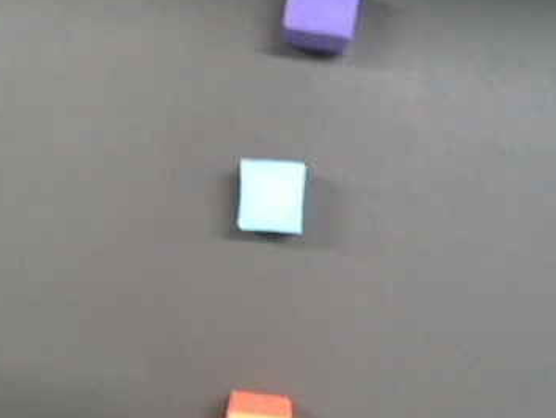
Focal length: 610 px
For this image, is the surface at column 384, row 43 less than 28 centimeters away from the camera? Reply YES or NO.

NO

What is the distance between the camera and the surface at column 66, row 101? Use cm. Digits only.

61.5

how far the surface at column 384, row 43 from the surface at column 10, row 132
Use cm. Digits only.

38.5

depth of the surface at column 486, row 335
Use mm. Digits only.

621

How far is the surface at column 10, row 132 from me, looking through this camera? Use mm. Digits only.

615

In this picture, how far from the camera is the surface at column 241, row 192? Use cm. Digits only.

55.7

